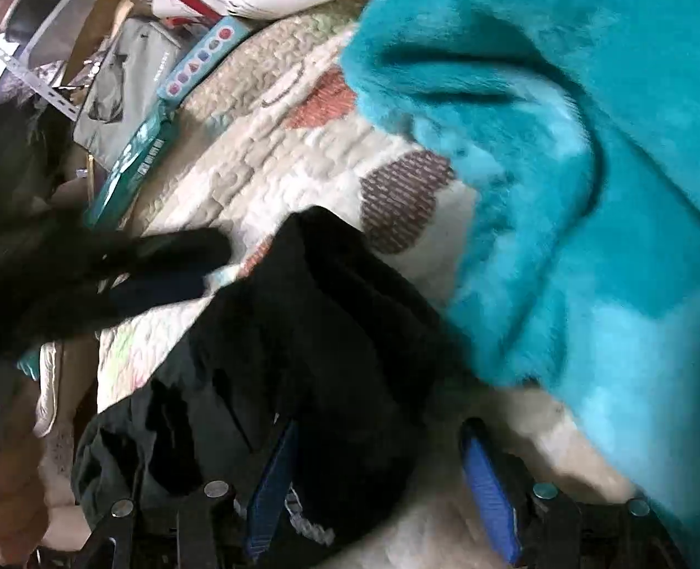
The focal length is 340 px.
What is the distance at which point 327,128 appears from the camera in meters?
0.236

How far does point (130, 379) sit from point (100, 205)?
0.424m

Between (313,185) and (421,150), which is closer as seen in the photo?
(421,150)

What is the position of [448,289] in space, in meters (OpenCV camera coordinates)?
(0.037, 0.001, 0.125)

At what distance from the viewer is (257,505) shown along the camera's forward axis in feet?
0.222

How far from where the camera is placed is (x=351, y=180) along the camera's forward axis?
19.2 centimetres

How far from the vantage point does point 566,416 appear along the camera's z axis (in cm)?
8.1

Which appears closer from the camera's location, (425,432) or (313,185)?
(425,432)

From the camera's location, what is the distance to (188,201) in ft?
1.131

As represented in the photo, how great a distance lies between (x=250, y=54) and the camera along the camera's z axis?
450mm

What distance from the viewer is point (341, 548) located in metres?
0.094

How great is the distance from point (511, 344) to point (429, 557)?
0.237 ft

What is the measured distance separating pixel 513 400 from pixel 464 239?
0.218 feet

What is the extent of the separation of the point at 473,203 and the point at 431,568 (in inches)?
5.51

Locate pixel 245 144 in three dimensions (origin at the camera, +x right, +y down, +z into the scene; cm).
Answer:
(-10.5, -14.1, 30.8)

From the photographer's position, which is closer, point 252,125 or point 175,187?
point 252,125

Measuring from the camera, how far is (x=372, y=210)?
17.0 centimetres
